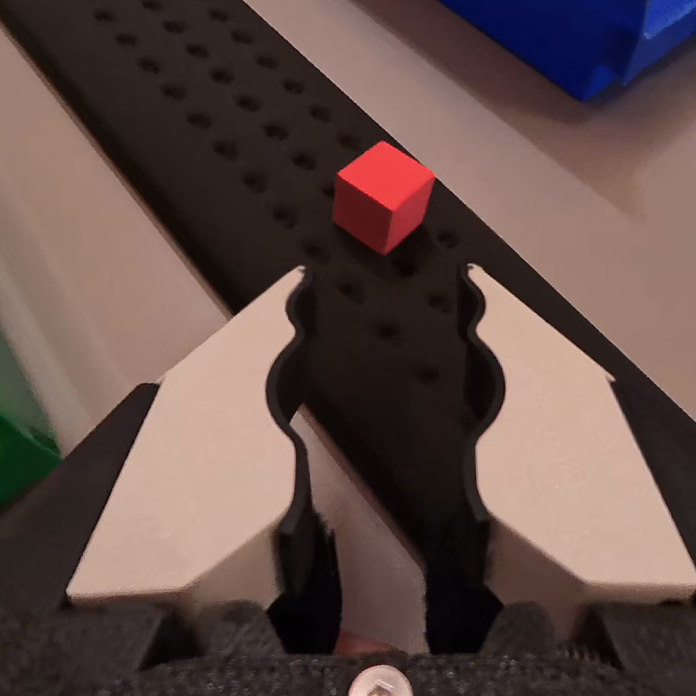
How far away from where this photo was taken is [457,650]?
0.556ft

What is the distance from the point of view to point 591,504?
0.234 feet

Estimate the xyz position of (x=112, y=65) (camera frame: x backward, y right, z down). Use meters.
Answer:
(-0.248, -0.102, -0.127)

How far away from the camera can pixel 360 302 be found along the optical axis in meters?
0.196

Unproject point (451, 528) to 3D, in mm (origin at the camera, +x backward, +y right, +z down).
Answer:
(-166, 33, 54)

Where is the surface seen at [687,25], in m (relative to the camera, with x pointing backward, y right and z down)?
(-0.233, 0.159, -0.150)

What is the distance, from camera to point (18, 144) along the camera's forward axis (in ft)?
0.877

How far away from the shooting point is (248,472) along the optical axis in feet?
0.259

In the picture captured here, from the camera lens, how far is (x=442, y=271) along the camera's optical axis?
0.203 metres

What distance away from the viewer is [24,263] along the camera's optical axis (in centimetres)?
24.0

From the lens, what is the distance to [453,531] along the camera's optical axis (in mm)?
166

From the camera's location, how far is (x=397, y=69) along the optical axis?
0.281 m
